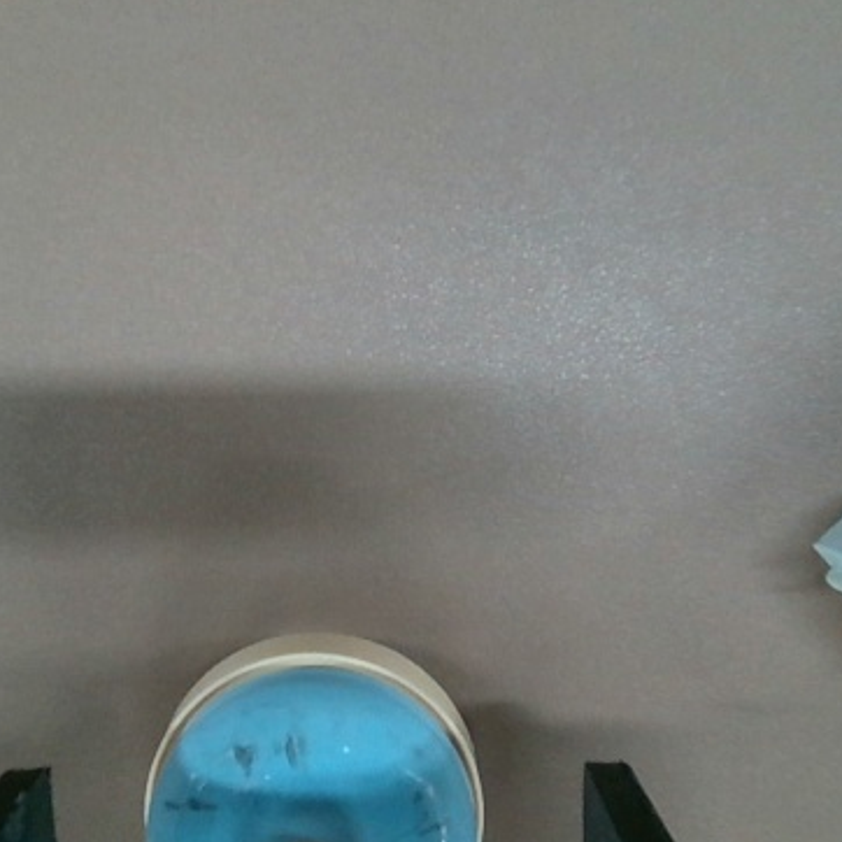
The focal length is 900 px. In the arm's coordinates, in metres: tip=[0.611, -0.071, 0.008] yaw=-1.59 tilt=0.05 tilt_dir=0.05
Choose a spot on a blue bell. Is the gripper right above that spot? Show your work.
Blue bell: pixel (310, 819)
Going straight down, the gripper lands at: (318, 782)
Offset right in the image ≈ 0.000 m
Offset up in the image ≈ 0.003 m
Image right, in the arm's axes = (cos(yaw), sin(yaw)) = (cos(-1.59), sin(-1.59)) = (-0.019, -1.000)
Image up, in the arm's axes = (-sin(yaw), cos(yaw)) = (1.000, -0.019)
Move = offset right × image right + offset up × image up = 0.000 × (-0.019, -1.000) + 0.003 × (1.000, -0.019) = (0.003, 0.000) m
Target = tip + move = (0.611, -0.071) + (0.003, 0.000) = (0.614, -0.071) m
Distance to move = √(0.003² + 0.000²) = 0.003 m
Lined up (within 0.02 m)? 0.003 < 0.02, so yes
